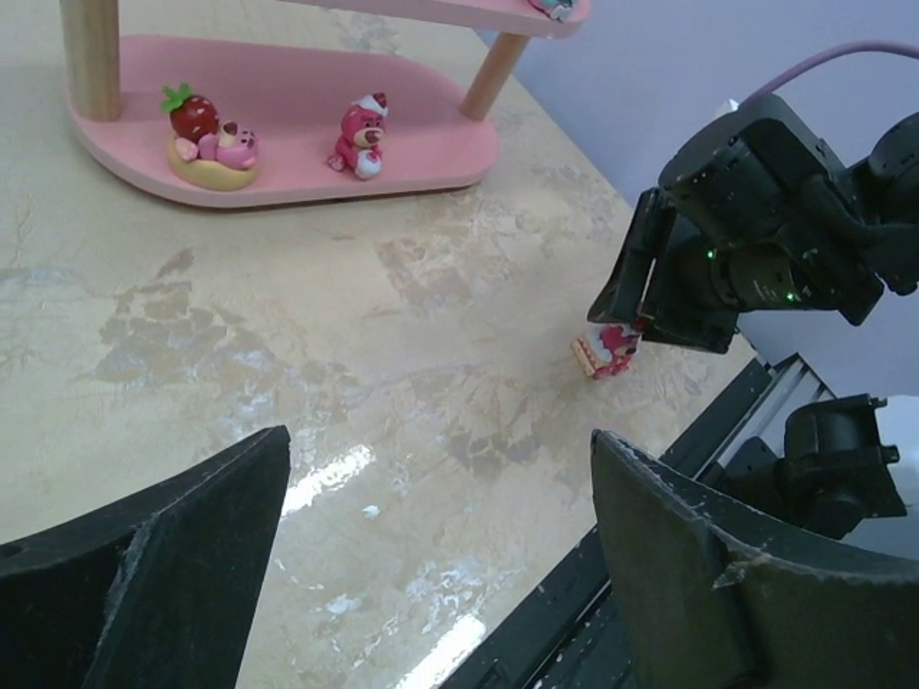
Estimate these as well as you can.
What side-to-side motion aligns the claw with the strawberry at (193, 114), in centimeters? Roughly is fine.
It comes to 17 cm to the left.

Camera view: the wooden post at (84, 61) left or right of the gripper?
Left!

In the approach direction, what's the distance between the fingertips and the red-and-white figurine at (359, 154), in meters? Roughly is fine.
Close to 0.35 m.

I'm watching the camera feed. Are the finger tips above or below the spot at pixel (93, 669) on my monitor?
The finger tips appear above the spot at pixel (93, 669) in the image.

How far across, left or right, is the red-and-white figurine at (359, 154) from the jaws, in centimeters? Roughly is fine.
8 cm to the left, more or less.

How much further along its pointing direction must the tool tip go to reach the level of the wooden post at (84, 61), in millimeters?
Approx. 299 mm.

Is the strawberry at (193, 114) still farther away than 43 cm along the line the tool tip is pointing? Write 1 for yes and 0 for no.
0

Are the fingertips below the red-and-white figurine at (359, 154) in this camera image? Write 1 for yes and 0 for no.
1.

